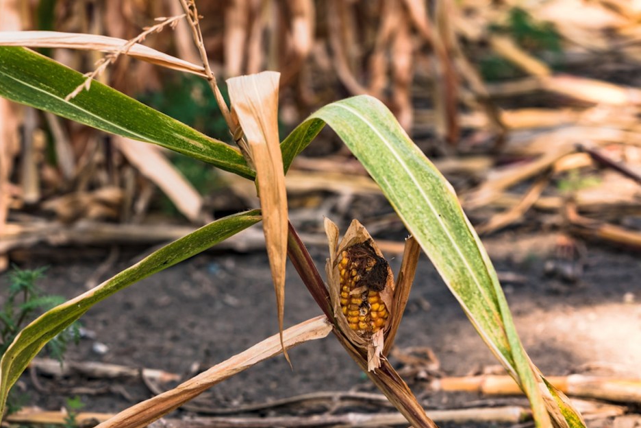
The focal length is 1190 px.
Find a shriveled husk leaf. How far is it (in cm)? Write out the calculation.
Pixel: (267, 164)
Edges: (252, 75), (284, 354)
Span in pixels = sqrt((284 - 252)**2 + (354 - 75)**2) = 281 px
Actual span ~ 20.7 cm
Depth = focal length * actual span / span in pixels = 1190 * 20.7 / 281 = 87.7 cm
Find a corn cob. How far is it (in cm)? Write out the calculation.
Pixel: (362, 289)
Edges: (358, 244), (367, 337)
Span in pixels = sqrt((367 - 358)**2 + (337 - 244)**2) = 93 px
Actual span ~ 7.8 cm
Depth = focal length * actual span / span in pixels = 1190 * 7.8 / 93 = 99.8 cm
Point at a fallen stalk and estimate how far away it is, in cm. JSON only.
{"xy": [386, 372], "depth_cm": 101.8}
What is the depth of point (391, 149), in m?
0.892
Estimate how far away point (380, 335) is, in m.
1.004
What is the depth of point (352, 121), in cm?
90.5
